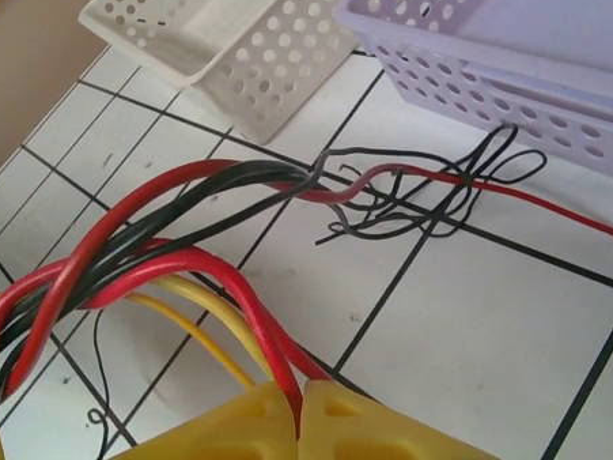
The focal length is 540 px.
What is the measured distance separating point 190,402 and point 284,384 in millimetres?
241

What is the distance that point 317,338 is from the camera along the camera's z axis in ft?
0.951

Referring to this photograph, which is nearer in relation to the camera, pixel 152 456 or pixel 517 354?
pixel 152 456

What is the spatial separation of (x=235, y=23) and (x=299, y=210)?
25.1 cm

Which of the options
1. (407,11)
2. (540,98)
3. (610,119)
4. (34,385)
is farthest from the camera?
(34,385)

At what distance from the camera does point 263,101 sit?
1.207ft

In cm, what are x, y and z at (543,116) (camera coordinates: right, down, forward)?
(10.8, -5.2, 24.6)

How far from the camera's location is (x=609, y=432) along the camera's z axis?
0.683ft

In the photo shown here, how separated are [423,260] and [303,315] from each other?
7.2 cm

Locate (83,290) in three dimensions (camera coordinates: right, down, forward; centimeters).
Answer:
(-3.9, 1.1, 9.3)

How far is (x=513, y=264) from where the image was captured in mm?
259

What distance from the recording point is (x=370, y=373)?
266mm

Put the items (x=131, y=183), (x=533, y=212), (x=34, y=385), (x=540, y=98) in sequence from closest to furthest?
(x=540, y=98) → (x=533, y=212) → (x=34, y=385) → (x=131, y=183)

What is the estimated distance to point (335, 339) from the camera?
0.932 ft

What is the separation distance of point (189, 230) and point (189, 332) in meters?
0.083

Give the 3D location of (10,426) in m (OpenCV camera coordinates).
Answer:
(-0.207, 0.137, 0.369)

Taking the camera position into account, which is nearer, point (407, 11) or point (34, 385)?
point (407, 11)

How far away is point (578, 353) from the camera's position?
8.94 inches

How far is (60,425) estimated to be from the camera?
1.136 ft

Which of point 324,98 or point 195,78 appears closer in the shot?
point 195,78

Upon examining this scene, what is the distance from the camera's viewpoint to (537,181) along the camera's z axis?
0.275 meters

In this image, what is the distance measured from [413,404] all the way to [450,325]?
0.134 ft

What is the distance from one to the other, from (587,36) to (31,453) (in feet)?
1.396
